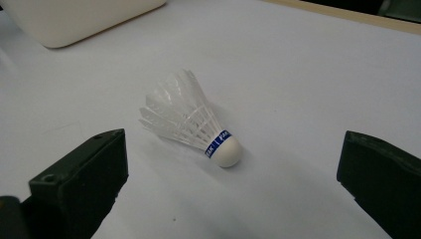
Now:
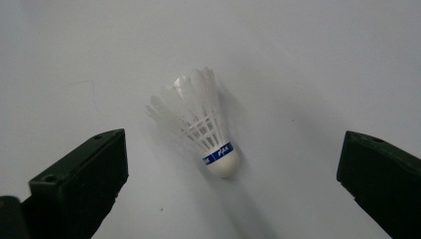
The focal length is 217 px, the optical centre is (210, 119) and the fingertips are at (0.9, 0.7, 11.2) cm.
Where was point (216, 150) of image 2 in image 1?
[217, 136]
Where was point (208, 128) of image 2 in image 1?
[204, 117]
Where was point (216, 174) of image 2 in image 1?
[222, 163]
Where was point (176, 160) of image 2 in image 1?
[177, 168]
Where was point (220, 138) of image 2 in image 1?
[217, 126]
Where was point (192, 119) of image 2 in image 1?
[188, 111]
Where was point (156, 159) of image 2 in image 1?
[156, 173]
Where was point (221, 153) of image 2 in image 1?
[223, 137]
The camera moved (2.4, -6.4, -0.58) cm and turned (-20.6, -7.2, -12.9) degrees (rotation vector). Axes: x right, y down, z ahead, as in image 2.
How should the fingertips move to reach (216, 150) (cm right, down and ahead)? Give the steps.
Match in image 1: (217, 136)
Lens distortion: small
Without the rotation = (217, 136) rotated by (20.6, 7.2, 12.9) degrees = (250, 61)
Disparity in y = 61 - 150 = -89 px
Pixels from centre = 61 - 119 = -58 px
Depth = (focal length * move down - pixels from centre * move ahead) / disparity = (217 * (-6.4) - (-58) * (-0.58)) / (-89) = (-1388.8 - 33.64) / (-89) = -1422.44 / (-89) = 16.0 cm
Right of the camera = (x - centre x) * depth / focal length = (216 - 210) * 16.0 / 217 = 0.4 cm
Down from the camera = (y - centre y) * depth / focal length = (150 - 119) * 16.0 / 217 = 2.3 cm
Offset = (right, down, depth) - fingertips = (0.4, 2.3, 16.0) - (0.9, 0.7, 11.2) = (-0.5, 1.6, 4.8) cm
Between the fingers? no
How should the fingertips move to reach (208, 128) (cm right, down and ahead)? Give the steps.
Match in image 1: (204, 117)
Lens distortion: small
Without the rotation = (204, 117) rotated by (20.6, 7.2, 12.9) degrees = (242, 37)
Disparity in y = 37 - 128 = -91 px
Pixels from centre = 37 - 119 = -82 px
Depth = (focal length * move down - pixels from centre * move ahead) / disparity = (217 * (-6.4) - (-82) * (-0.58)) / (-91) = (-1388.8 - 47.56) / (-91) = -1436.36 / (-91) = 15.8 cm
Right of the camera = (x - centre x) * depth / focal length = (208 - 210) * 15.8 / 217 = -0.1 cm
Down from the camera = (y - centre y) * depth / focal length = (128 - 119) * 15.8 / 217 = 0.7 cm
Offset = (right, down, depth) - fingertips = (-0.1, 0.7, 15.8) - (0.9, 0.7, 11.2) = (-1.0, 0.0, 4.6) cm
Between the fingers? no
